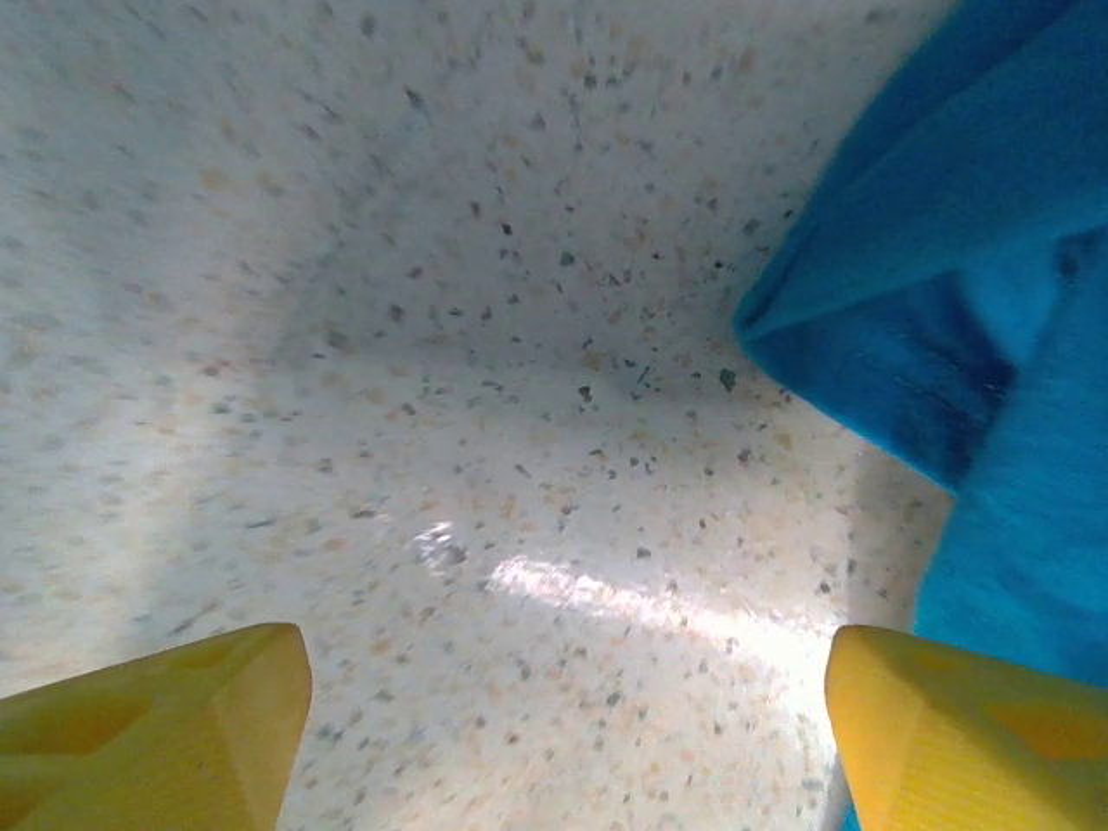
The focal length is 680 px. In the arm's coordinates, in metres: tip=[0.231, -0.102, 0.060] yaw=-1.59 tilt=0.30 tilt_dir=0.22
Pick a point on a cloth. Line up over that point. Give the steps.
Cloth: at (928, 303)
Spot straight below the gripper: (581, 536)
Error right in the image ~ 0.063 m
Error up in the image ~ 0.048 m
Image right, in the arm's axes = (cos(yaw), sin(yaw)) = (cos(-1.59), sin(-1.59)) = (-0.019, -1.000)
Image up, in the arm's axes = (-sin(yaw), cos(yaw)) = (1.000, -0.019)
Move = error right * image right + error up * image up = 0.063 * (-0.019, -1.000) + 0.048 * (1.000, -0.019) = (0.047, -0.064) m
Target = tip + move = (0.231, -0.102) + (0.047, -0.064) = (0.278, -0.166) m
Length of the move = sqrt(0.047**2 + (-0.064)**2) = 0.079 m
Lined up already (within 0.02 m)? 0.079 >= 0.02, so no
